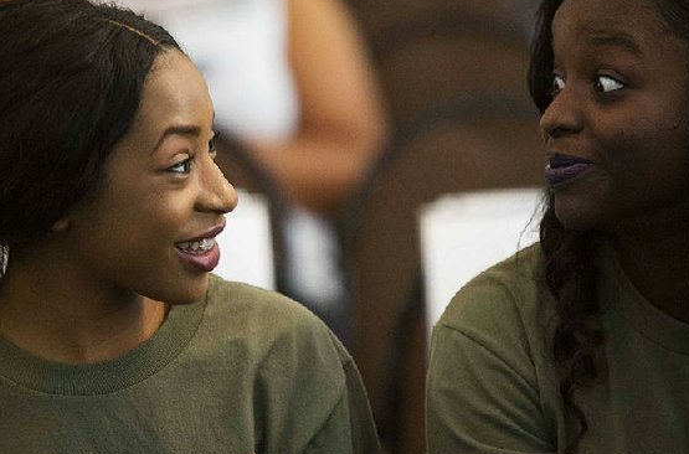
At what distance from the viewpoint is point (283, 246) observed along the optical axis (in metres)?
5.92

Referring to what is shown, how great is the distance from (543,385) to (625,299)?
14 cm

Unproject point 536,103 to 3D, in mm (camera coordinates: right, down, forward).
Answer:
(237, -152, 3440)

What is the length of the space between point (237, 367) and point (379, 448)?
254 millimetres

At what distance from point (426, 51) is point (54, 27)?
11.0 ft

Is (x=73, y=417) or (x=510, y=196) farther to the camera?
(x=510, y=196)

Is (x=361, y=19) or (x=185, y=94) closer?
(x=185, y=94)

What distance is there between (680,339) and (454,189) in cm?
315

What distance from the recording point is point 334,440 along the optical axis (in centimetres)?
321

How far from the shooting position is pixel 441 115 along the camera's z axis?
20.6 feet

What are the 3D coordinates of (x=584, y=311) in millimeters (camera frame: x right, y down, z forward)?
(272, 97, 3182)

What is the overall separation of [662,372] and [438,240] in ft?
10.0

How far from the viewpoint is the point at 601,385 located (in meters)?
3.15

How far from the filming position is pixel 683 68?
3.01m

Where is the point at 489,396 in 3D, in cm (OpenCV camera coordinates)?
(16, 19, 317)

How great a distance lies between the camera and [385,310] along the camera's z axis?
608cm

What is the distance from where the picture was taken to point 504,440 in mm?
3143

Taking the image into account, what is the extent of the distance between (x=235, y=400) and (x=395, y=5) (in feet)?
10.2

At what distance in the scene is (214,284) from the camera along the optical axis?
10.9 feet

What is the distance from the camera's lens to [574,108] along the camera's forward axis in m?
3.04

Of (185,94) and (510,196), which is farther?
(510,196)
